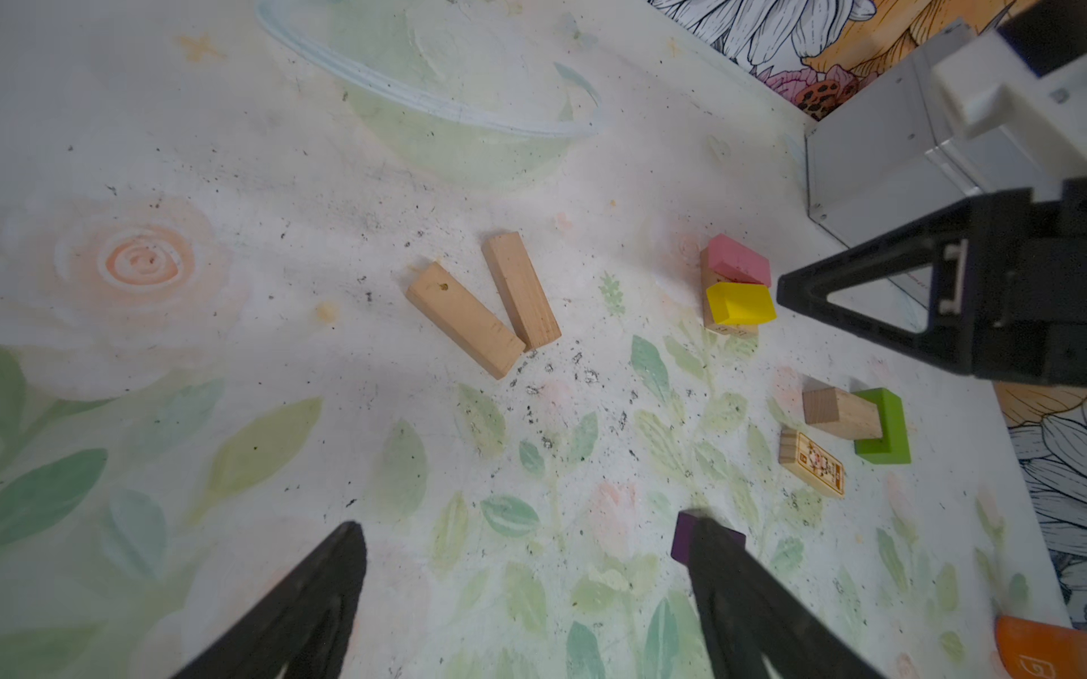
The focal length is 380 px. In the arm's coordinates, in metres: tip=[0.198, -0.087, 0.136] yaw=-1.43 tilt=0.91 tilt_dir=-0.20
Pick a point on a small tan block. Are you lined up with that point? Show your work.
Small tan block: pixel (839, 413)
Going straight down, the gripper lands at: (429, 516)
Gap right in the picture ~ 0.337 m
Gap up in the picture ~ 0.067 m
Picture right, in the arm's axes = (cos(yaw), sin(yaw)) = (cos(-1.43), sin(-1.43)) = (0.140, -0.990)
Picture up, in the arm's axes = (-sin(yaw), cos(yaw)) = (0.990, 0.140)
Move = gap right * picture right + gap up * picture up = 0.337 * (0.140, -0.990) + 0.067 * (0.990, 0.140) = (0.114, -0.324) m
New position = tip + move = (0.198, -0.087) + (0.114, -0.324) = (0.312, -0.411) m
Length of the move = sqrt(0.114**2 + (-0.324)**2) = 0.343 m
Lined up (within 0.02 m)? 0.343 >= 0.02, so no
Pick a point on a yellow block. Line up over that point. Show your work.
Yellow block: pixel (741, 305)
Going straight down, the gripper lands at: (429, 516)
Gap right in the picture ~ 0.238 m
Gap up in the picture ~ 0.145 m
Picture right, in the arm's axes = (cos(yaw), sin(yaw)) = (cos(-1.43), sin(-1.43)) = (0.140, -0.990)
Picture up, in the arm's axes = (-sin(yaw), cos(yaw)) = (0.990, 0.140)
Move = gap right * picture right + gap up * picture up = 0.238 * (0.140, -0.990) + 0.145 * (0.990, 0.140) = (0.177, -0.215) m
New position = tip + move = (0.198, -0.087) + (0.177, -0.215) = (0.375, -0.302) m
Length of the move = sqrt(0.177**2 + (-0.215)**2) = 0.278 m
Lined up to begin with (within 0.02 m)? 0.278 >= 0.02, so no
